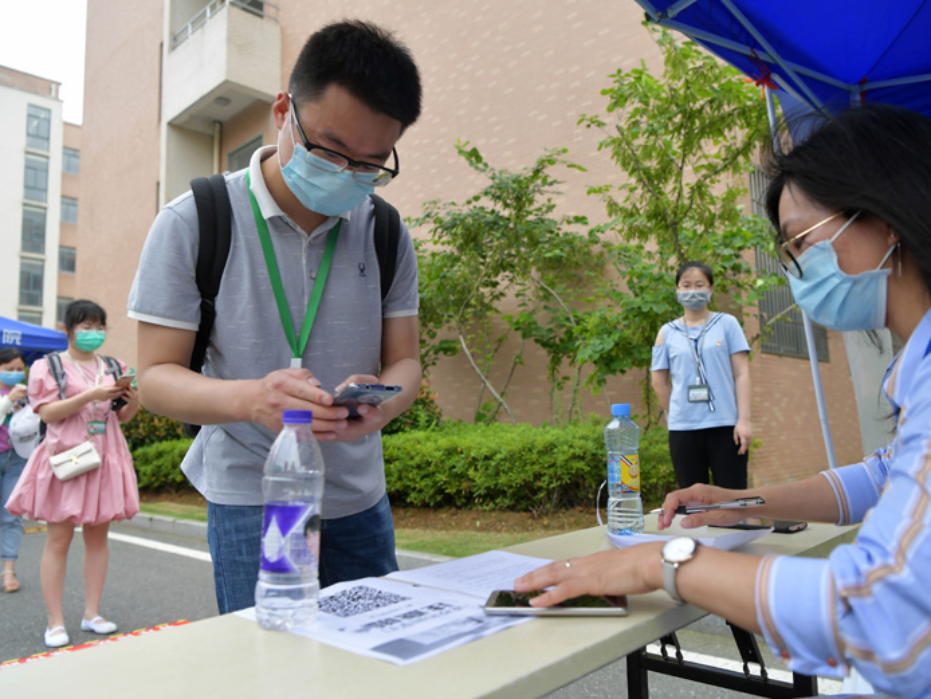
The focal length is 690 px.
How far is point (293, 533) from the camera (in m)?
1.202
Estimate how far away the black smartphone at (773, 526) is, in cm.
197.8
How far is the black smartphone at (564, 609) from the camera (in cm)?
123.8
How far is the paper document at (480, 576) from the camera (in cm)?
157.8
